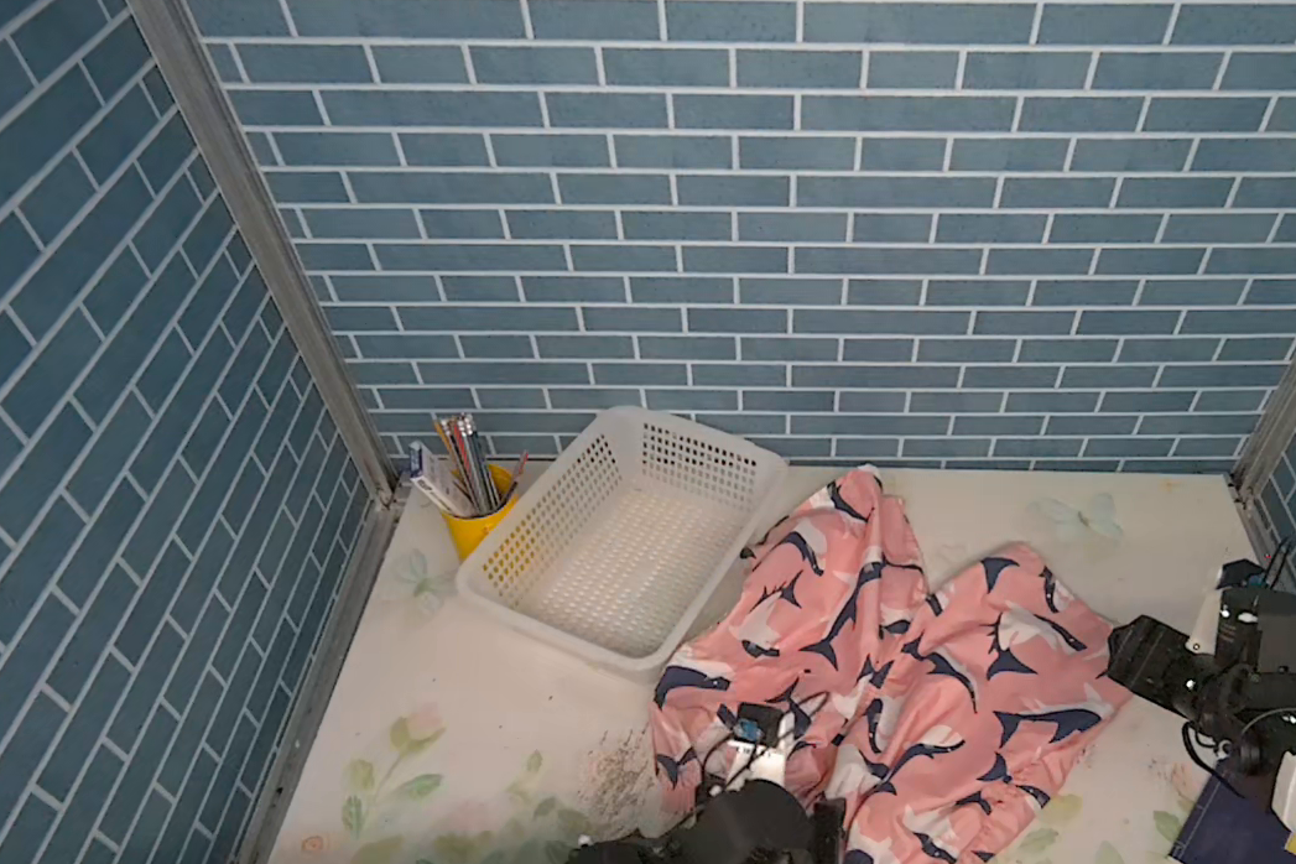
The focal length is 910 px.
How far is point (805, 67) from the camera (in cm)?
86.3
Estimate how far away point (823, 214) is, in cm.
96.8
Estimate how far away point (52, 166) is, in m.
0.704
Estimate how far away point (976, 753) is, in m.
0.941
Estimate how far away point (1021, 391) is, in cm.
116.4
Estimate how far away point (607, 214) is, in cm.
97.0
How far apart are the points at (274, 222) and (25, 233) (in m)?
0.307
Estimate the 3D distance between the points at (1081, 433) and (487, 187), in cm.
79.0
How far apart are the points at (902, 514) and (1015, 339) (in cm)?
25.1
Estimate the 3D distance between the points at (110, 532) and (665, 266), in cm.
58.9
